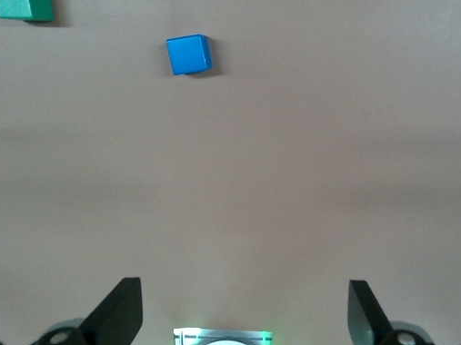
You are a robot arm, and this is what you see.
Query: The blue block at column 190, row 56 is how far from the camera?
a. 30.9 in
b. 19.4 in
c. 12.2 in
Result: b. 19.4 in
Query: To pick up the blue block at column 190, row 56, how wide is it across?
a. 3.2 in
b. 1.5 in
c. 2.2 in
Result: c. 2.2 in
